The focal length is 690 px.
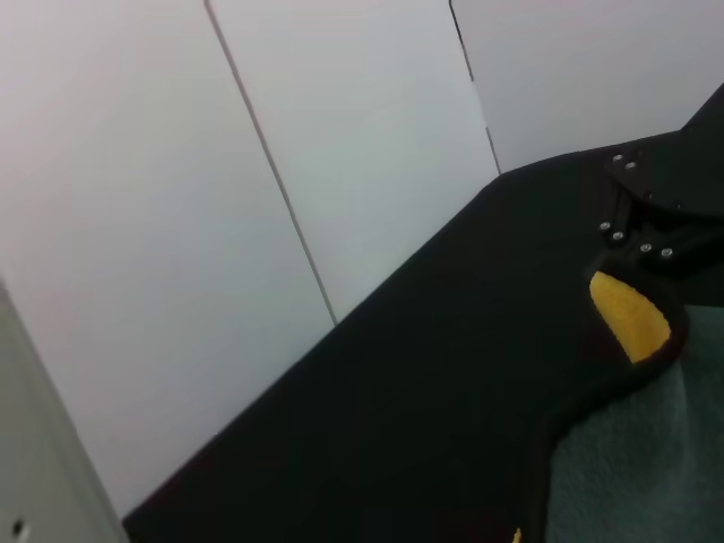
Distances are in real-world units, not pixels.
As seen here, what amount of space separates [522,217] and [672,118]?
24.2 cm

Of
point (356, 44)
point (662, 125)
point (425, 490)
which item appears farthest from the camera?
point (662, 125)

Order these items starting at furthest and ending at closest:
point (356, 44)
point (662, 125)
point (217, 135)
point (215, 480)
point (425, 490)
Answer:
1. point (662, 125)
2. point (356, 44)
3. point (217, 135)
4. point (215, 480)
5. point (425, 490)

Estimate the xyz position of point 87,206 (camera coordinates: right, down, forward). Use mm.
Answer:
(-178, -46, 463)

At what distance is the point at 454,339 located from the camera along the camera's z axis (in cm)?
53.3

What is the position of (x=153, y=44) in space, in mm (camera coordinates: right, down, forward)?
(-149, -171, 513)

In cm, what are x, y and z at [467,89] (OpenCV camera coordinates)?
(14.3, -23.5, 87.3)

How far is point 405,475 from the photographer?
0.398m

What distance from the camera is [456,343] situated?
527 millimetres

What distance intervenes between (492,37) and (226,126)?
44.0cm

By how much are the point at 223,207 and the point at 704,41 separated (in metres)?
0.574

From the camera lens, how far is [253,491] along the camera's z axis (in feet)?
1.431

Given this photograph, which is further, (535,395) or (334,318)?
(334,318)

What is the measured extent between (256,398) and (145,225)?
15.9 cm

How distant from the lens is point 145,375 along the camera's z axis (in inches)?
18.87

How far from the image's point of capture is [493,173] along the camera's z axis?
90.4 centimetres

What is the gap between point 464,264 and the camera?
2.195 ft

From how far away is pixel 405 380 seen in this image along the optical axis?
0.501 meters

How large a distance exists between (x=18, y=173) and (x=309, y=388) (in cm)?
25.3

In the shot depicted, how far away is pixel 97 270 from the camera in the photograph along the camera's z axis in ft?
1.519

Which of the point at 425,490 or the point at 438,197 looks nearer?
the point at 425,490

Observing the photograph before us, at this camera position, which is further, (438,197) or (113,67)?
(438,197)
